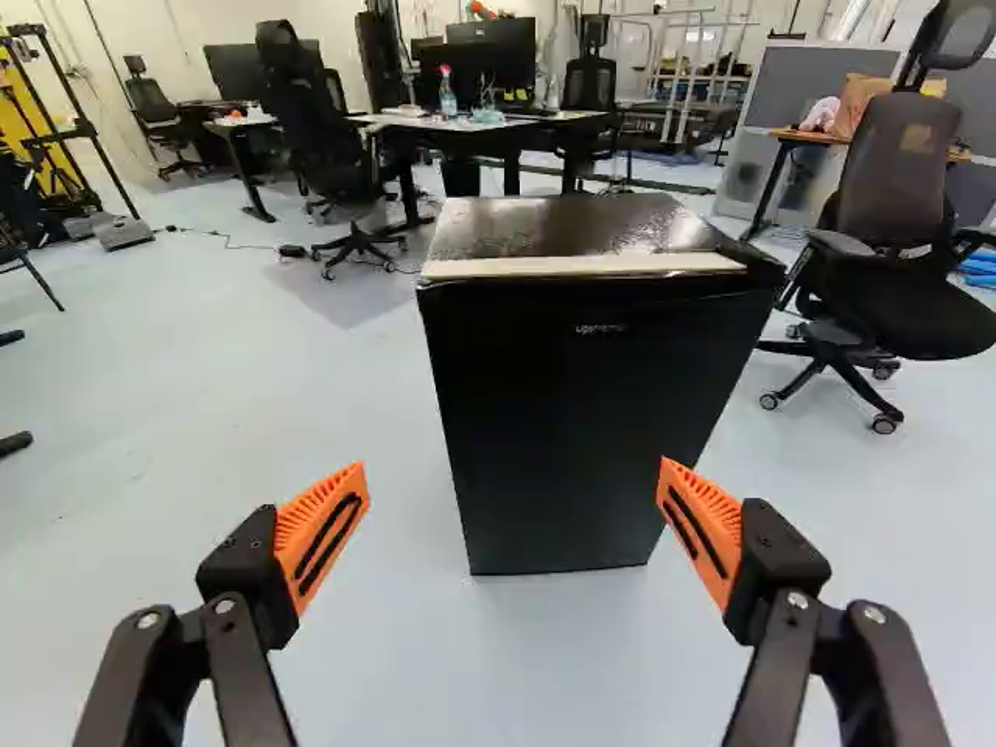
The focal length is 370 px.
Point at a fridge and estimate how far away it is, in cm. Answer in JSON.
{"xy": [568, 413], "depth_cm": 59.2}
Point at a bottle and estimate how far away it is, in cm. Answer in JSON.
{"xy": [450, 94], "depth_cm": 214.7}
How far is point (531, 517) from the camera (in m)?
0.787
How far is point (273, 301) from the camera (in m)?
2.201
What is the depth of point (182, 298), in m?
2.288
